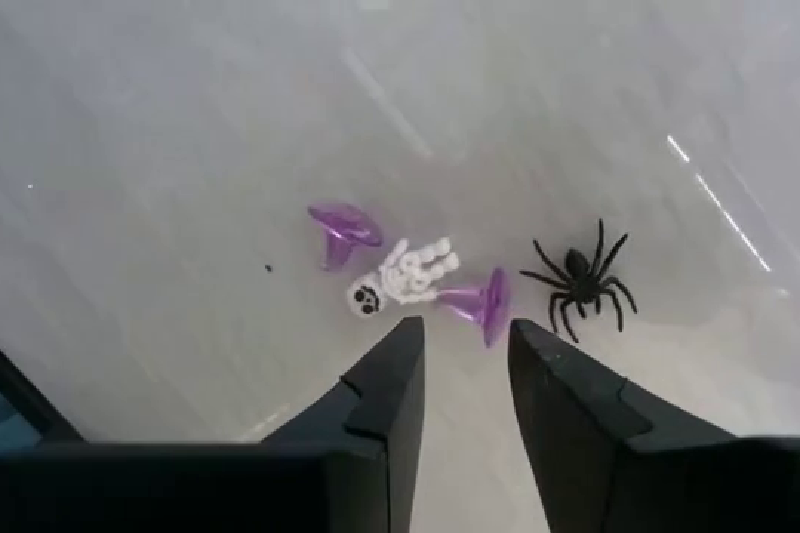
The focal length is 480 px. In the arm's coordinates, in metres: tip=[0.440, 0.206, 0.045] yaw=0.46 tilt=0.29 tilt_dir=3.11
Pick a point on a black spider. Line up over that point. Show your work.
Black spider: at (585, 283)
Where the gripper would land: (499, 297)
Gap right in the picture ≈ 0.025 m
Gap up in the picture ≈ 0.005 m
Picture right, in the arm's axes = (cos(yaw), sin(yaw)) = (cos(0.46), sin(0.46)) = (0.896, 0.444)
Picture up, in the arm's axes = (-sin(yaw), cos(yaw)) = (-0.444, 0.896)
Move = gap right × picture right + gap up × picture up = 0.025 × (0.896, 0.444) + 0.005 × (-0.444, 0.896) = (0.020, 0.016) m
Goal = tip + move = (0.440, 0.206) + (0.020, 0.016) = (0.460, 0.222) m
Length of the move = √(0.020² + 0.016²) = 0.026 m
Lined up already (within 0.02 m)? 0.026 ≥ 0.02, so no
